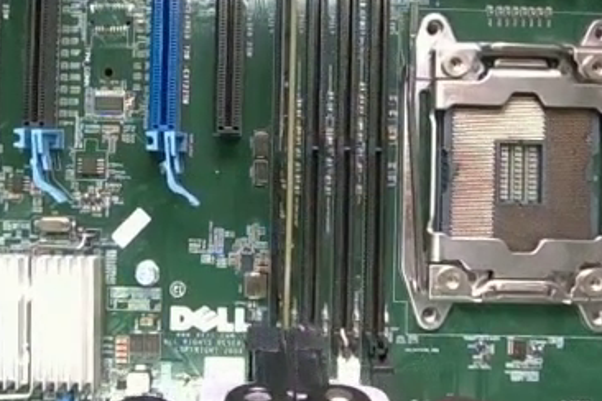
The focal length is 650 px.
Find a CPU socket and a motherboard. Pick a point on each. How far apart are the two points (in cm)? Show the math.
CPU socket: pixel (515, 130), depth: about 21.0 cm
Motherboard: pixel (290, 61), depth: about 21.1 cm
Offset in the image plane: about 7.7 cm
Depth offset = 21.1 - 21.0 = 0.1 cm
Straight-line distance = sqrt(offset in the image plane^2 + depth offset^2) = sqrt(7.7^2 + 0.1^2) = 7.7 cm
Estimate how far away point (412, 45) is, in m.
0.21
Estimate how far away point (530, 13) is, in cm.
21.3
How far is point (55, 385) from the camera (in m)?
0.20
